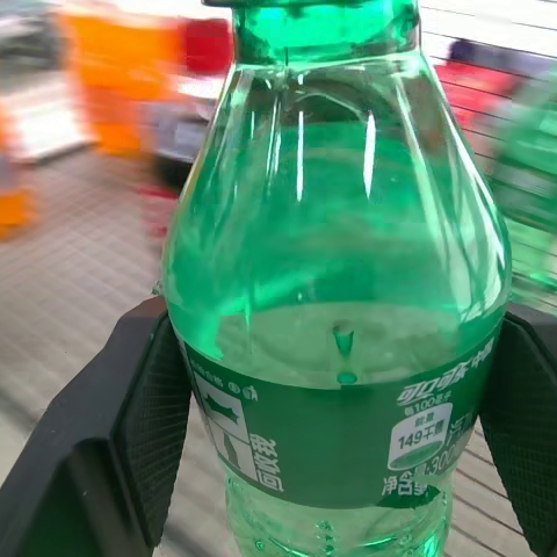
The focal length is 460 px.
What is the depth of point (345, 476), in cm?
7.3
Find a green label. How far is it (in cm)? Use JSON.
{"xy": [342, 441], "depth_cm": 6.8}
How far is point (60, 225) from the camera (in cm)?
34.9
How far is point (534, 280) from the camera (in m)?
0.27
